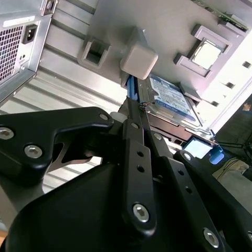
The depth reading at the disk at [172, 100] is 10.9 inches.
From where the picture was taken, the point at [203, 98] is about 14.8 inches away.
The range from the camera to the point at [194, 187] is 3.5 inches.
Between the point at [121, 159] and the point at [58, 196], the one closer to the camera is the point at [58, 196].
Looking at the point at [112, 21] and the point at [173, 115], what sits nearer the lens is the point at [173, 115].
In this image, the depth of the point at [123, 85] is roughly 12.4 inches.
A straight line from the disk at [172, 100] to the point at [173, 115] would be 1.9 inches long.
